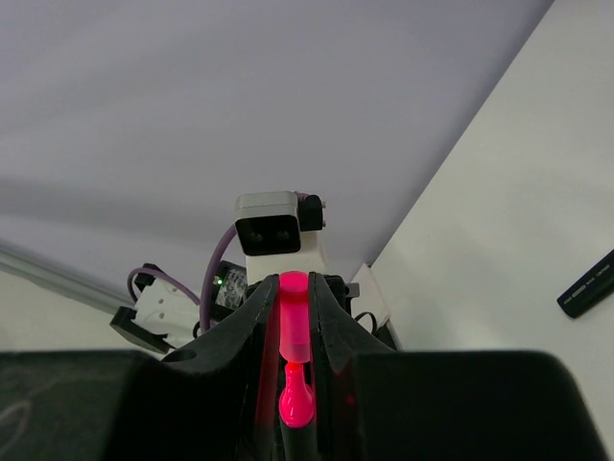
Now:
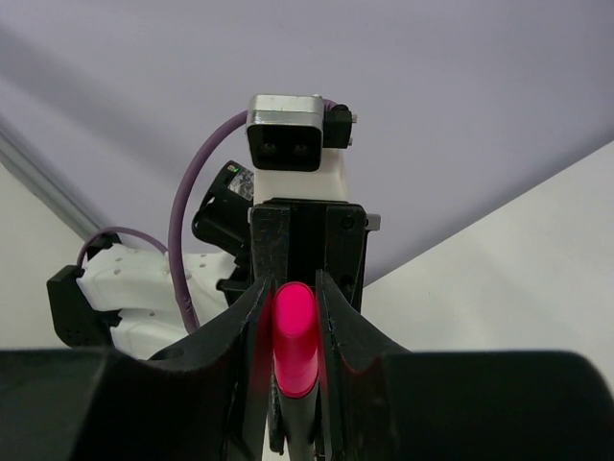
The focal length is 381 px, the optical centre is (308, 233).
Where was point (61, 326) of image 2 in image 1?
moved
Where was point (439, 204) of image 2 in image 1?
[410, 157]
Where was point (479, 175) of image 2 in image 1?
[433, 115]
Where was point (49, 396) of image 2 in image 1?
on the gripper
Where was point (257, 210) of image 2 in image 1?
moved
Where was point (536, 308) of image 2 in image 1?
[516, 210]
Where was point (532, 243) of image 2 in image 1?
[498, 153]
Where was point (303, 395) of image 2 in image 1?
moved
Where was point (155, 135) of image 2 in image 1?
[143, 208]
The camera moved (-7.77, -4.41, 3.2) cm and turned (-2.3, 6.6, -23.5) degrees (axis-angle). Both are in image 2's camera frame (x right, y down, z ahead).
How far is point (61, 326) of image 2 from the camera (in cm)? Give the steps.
Match in image 1: it moved, so can't triangulate
Depth by eye ≈ 42.6 cm
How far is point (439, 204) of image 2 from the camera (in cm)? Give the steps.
Match in image 1: (410, 157)
Lens distortion: small
Corrected for the turn = (410, 157) rotated by (2.3, -6.6, 23.5) degrees = (390, 181)
Disparity in x = 390 − 439 = -49 px
Pixels from centre = 390 − 308 = 82 px
Depth = (focal length × move right − pixels from centre × move ahead) ÷ disparity = (381 × (-7.77) − 82 × 3.2) ÷ (-49) = (-2960.37 − 262.4) ÷ (-49) = -3222.77 ÷ (-49) = 65.8 cm
